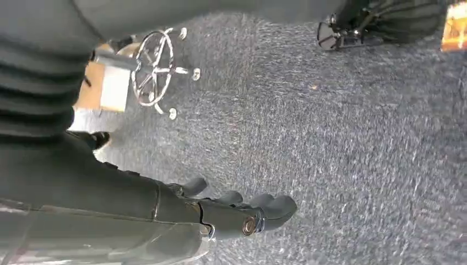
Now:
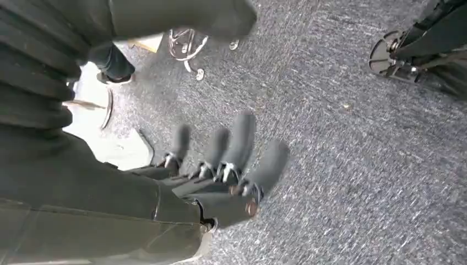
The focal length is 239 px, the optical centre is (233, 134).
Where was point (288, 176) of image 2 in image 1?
[287, 171]
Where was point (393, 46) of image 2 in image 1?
[332, 20]
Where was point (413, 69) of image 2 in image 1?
[355, 32]
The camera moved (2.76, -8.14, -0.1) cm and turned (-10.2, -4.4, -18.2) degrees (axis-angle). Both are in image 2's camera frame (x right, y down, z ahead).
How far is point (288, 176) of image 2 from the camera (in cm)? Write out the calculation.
Same point in image 1: (287, 171)
Lens distortion: small
Corrected for the turn = (287, 171) rotated by (10.2, 4.4, 18.2) degrees = (298, 147)
Disparity in y = 147 - 176 = -29 px
Pixels from centre = 147 - 134 = 13 px
Depth = (focal length * move down - pixels from centre * move ahead) / disparity = (239 * (-8.14) - 13 * (-0.1)) / (-29) = (-1945.46 - (-1.3)) / (-29) = -1944.16 / (-29) = 67.0 cm
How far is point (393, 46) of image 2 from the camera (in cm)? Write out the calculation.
Same point in image 1: (332, 20)
Lens distortion: small
Corrected for the turn = (332, 20) rotated by (10.2, 4.4, 18.2) degrees = (408, 4)
Disparity in y = 4 - 46 = -42 px
Pixels from centre = 4 - 134 = -130 px
Depth = (focal length * move down - pixels from centre * move ahead) / disparity = (239 * (-8.14) - (-130) * (-0.1)) / (-42) = (-1945.46 - 13) / (-42) = -1958.46 / (-42) = 46.6 cm
